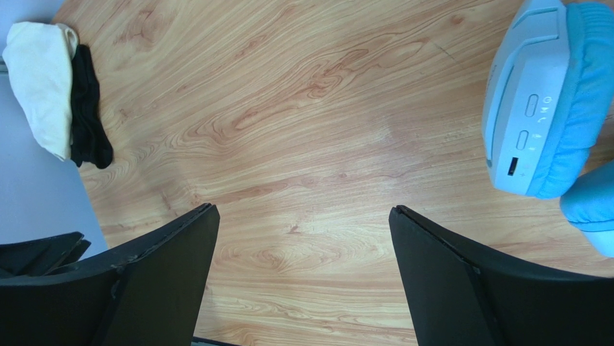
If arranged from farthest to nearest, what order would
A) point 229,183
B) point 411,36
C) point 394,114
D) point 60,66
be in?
point 60,66
point 229,183
point 394,114
point 411,36

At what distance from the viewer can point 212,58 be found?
1.370 feet

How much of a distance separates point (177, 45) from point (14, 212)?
607 mm

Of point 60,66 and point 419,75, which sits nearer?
point 419,75

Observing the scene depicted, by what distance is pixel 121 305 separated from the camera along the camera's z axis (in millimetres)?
73

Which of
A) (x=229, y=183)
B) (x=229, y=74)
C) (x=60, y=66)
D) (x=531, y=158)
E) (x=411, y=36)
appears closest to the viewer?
(x=531, y=158)

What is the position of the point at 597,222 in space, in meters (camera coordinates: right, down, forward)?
(0.168, 0.029, 0.181)

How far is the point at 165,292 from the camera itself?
3.74 inches

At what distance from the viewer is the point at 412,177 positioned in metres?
0.314

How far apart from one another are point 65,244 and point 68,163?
19.73 inches

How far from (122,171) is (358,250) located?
0.518 meters

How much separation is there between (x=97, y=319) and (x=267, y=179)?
0.356 metres

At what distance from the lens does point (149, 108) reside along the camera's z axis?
1.715ft

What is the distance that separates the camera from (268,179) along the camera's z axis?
41.8 centimetres

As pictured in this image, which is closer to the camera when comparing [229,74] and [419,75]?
[419,75]

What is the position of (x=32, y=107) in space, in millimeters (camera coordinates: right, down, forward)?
(-581, -138, 645)

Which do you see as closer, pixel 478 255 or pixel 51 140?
pixel 478 255

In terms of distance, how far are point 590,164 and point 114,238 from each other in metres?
0.843

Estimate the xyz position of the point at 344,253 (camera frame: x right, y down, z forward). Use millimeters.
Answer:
(46, 98, 383)

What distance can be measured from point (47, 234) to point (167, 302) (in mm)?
870

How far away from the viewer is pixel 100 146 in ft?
2.030

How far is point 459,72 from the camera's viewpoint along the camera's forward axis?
269mm

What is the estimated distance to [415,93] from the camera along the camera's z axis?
29.2cm
